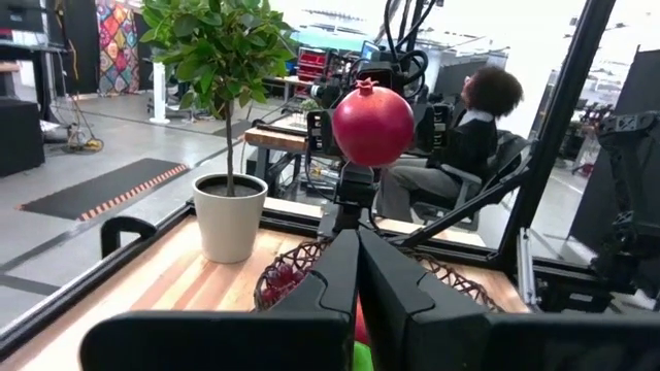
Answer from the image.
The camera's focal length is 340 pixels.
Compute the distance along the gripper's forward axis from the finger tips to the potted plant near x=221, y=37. Approximately 15.4 inches
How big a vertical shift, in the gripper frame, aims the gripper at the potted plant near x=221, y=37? Up: 3.7 inches
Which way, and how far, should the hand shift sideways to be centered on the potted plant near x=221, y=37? Left: 6.3 inches
